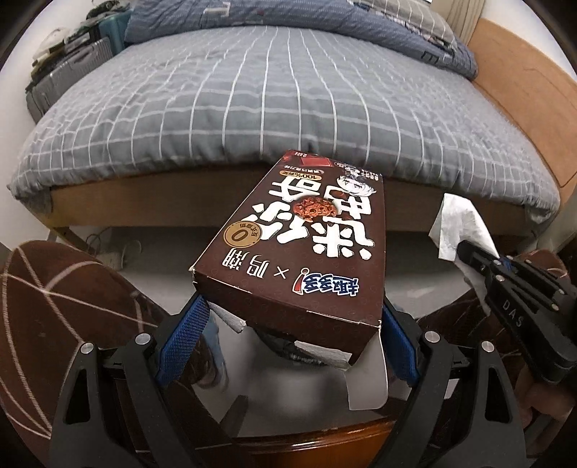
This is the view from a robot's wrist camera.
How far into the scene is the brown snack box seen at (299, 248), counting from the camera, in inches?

4.4 in

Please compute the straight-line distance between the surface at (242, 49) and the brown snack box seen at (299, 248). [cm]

55.8 cm

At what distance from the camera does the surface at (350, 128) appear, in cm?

26.6 cm

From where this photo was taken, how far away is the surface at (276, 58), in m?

0.369 m

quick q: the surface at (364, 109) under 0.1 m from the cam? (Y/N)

N

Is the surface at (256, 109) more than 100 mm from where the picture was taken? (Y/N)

Y

